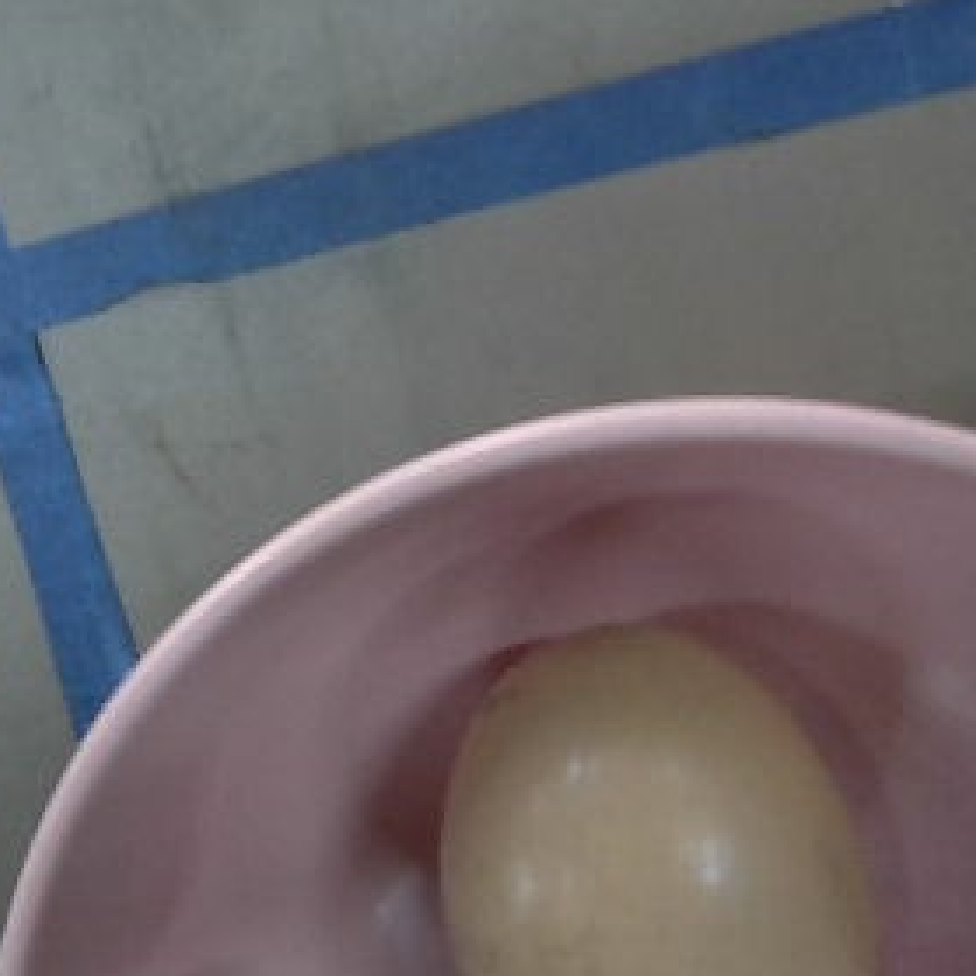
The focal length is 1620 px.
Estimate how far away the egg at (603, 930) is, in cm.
16.3
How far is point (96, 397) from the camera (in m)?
0.19
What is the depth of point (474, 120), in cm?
18.2
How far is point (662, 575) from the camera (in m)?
0.17
